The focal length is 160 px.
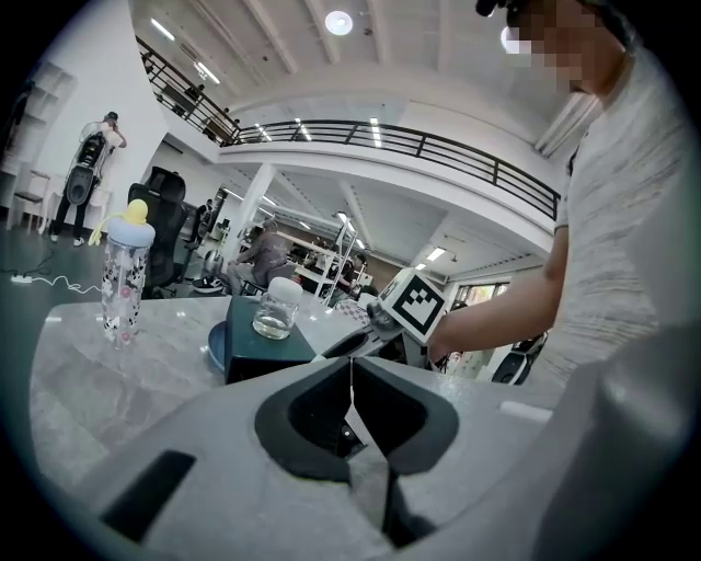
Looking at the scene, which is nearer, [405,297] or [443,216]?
[405,297]

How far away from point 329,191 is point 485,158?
11.293 feet

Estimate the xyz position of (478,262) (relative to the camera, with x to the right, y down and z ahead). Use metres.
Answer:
(3.472, -0.405, 3.864)

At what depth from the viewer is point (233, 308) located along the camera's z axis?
0.990 feet

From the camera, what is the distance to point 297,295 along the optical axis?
0.30m

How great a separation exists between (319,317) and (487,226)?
271.8cm

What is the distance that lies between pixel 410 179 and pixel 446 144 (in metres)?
1.21

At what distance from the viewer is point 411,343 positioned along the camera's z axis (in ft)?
0.55

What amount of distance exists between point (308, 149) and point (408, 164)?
1.81m

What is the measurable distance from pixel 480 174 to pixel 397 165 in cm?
148.0

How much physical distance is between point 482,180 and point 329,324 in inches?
125.65

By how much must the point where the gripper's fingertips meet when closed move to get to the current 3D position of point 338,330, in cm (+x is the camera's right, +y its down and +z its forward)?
(-6.9, 20.9, 67.6)

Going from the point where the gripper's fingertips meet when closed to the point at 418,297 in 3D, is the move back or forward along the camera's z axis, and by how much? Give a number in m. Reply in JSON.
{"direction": "forward", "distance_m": 0.072}

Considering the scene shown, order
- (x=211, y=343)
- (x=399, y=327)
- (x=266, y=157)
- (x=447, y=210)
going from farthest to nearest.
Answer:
(x=266, y=157)
(x=447, y=210)
(x=211, y=343)
(x=399, y=327)

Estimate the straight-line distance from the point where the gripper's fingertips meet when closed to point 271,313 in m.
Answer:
0.22

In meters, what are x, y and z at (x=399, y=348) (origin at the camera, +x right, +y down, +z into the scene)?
(0.055, 0.083, 0.176)

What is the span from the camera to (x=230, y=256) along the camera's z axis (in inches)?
111.54

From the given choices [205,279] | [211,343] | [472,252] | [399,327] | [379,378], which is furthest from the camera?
[472,252]

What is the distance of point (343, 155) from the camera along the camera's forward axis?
2.40m

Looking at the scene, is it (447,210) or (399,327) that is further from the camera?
(447,210)

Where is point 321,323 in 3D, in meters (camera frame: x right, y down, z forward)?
(-0.146, 0.228, 0.779)

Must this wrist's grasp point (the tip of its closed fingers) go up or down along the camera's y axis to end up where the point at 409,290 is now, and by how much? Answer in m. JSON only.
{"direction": "up", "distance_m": 0.038}

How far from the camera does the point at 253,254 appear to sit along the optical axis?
186.5 centimetres

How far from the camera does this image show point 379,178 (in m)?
2.28

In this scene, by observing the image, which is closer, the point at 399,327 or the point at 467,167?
the point at 399,327

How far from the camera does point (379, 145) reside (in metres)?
2.52

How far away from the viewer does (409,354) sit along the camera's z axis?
0.17 metres
